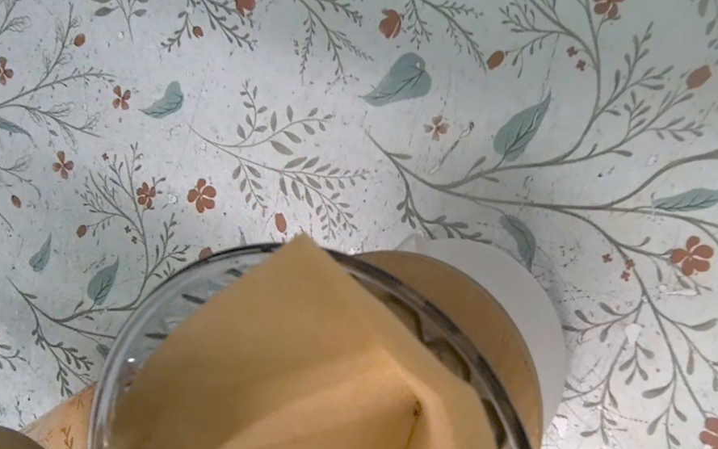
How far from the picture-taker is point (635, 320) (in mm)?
222

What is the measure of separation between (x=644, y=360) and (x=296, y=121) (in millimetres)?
198

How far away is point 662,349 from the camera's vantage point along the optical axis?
21.7 centimetres

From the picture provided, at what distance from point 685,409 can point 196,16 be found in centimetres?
29.7

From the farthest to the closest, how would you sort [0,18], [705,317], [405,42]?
[0,18] > [405,42] > [705,317]

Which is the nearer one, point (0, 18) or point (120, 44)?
point (120, 44)

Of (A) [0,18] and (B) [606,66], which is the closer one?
(B) [606,66]

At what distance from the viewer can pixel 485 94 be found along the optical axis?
0.820ft

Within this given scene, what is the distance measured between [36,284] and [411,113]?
0.25 meters

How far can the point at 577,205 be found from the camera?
0.764 feet

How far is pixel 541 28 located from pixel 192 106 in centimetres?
18.1

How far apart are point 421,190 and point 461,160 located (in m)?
0.02

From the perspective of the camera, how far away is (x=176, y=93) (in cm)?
31.6

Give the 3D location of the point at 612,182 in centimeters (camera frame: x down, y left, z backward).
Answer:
(-1.7, -11.1, -22.7)

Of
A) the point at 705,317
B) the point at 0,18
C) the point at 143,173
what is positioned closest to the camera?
the point at 705,317

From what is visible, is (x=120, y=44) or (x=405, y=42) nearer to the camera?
(x=405, y=42)

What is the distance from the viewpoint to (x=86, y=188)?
1.121ft

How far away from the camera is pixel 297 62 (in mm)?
287

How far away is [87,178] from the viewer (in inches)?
13.43

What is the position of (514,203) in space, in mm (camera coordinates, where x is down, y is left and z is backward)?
(-8, -72, -244)

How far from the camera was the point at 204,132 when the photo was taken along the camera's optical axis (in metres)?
0.31

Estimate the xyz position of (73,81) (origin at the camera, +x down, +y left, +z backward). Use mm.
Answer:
(-70, 153, -342)

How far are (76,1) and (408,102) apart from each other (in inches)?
7.75
